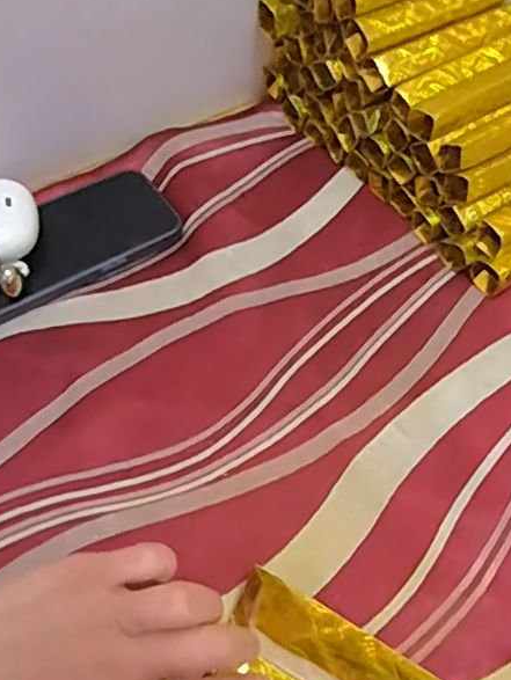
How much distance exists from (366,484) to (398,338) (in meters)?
0.104

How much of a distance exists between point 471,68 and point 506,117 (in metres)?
0.049

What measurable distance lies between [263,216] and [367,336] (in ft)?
0.393

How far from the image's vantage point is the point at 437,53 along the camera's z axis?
1.450 ft

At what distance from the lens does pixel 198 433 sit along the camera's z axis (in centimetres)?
37.2

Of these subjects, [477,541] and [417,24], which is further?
[417,24]

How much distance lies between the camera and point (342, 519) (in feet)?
1.133

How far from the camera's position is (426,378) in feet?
1.304

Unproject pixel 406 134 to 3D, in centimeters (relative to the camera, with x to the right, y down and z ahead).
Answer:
(10.1, -13.8, 44.2)

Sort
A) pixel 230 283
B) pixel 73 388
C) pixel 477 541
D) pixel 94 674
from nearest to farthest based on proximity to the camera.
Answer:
pixel 94 674
pixel 477 541
pixel 73 388
pixel 230 283

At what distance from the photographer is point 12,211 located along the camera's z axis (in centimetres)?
41.6

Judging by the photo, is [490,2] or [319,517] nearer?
[319,517]

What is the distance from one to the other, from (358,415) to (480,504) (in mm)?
82

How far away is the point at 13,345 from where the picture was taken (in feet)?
1.312

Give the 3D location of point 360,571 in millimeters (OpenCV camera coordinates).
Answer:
(53, 117, 331)

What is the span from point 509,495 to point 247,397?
15.4 centimetres

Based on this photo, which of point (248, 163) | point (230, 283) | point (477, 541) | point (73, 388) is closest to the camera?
point (477, 541)

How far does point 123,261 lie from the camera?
431 mm

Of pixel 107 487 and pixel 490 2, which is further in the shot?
pixel 490 2

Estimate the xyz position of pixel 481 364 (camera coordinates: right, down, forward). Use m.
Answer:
(0.140, 0.015, 0.405)

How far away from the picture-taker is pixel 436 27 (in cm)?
44.8

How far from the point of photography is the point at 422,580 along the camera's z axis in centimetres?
32.8

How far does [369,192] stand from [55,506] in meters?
0.306
